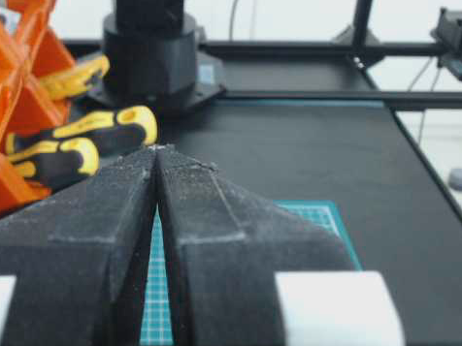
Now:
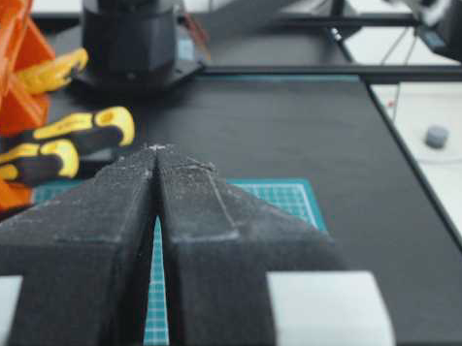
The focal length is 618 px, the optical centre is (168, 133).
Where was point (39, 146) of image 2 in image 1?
[58, 143]
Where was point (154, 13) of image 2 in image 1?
[175, 35]
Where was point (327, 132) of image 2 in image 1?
[352, 155]
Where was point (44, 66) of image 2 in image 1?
[64, 73]
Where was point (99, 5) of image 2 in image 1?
[119, 26]
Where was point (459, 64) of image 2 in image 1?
out of view
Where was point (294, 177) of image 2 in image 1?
[319, 199]
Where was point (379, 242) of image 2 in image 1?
[410, 265]
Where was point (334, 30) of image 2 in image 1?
[356, 59]
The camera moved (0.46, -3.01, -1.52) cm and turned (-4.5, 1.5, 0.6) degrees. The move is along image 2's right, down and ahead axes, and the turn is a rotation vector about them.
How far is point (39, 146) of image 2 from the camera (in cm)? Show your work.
Match in image 1: (58, 143)
Lens distortion: small
Without the rotation = (58, 143) rotated by (4.5, -1.5, -0.6) degrees = (41, 96)
Parallax in y = 96 - 146 = -50 px
Pixels from centre = 96 - 133 = -37 px
Depth = (focal length * move down - pixels from centre * move ahead) / parallax = (618 * (-3.01) - (-37) * (-1.52)) / (-50) = (-1860.18 - 56.24) / (-50) = -1916.42 / (-50) = 38.3 cm
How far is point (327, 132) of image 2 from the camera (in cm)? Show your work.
Match in image 1: (352, 155)
Lens distortion: small
Without the rotation = (352, 155) rotated by (4.5, -1.5, -0.6) degrees = (335, 105)
Parallax in y = 105 - 132 = -27 px
Pixels from centre = 105 - 133 = -28 px
Depth = (focal length * move down - pixels from centre * move ahead) / parallax = (618 * (-3.01) - (-28) * (-1.52)) / (-27) = (-1860.18 - 42.56) / (-27) = -1902.74 / (-27) = 70.5 cm
